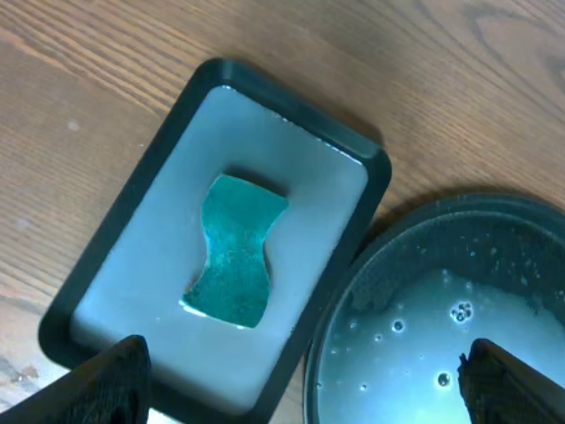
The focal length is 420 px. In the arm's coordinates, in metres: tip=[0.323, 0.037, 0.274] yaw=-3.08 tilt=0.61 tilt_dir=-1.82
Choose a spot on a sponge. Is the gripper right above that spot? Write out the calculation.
Sponge: at (229, 294)
Going straight down, the gripper lands at: (240, 288)
Offset right in the picture ≈ -0.008 m
Offset up in the picture ≈ -0.004 m
Picture right, in the arm's axes = (cos(yaw), sin(yaw)) = (cos(-3.08), sin(-3.08)) = (-0.998, -0.062)
Picture up, in the arm's axes = (-sin(yaw), cos(yaw)) = (0.062, -0.998)
Move = offset right × picture right + offset up × picture up = -0.008 × (-0.998, -0.062) + (-0.004) × (0.062, -0.998) = (0.008, 0.004) m
Goal = tip + move = (0.323, 0.037) + (0.008, 0.004) = (0.331, 0.041) m
Length of the move = √(0.008² + 0.004²) = 0.009 m
Lined up (within 0.02 m)? 0.009 < 0.02, so yes
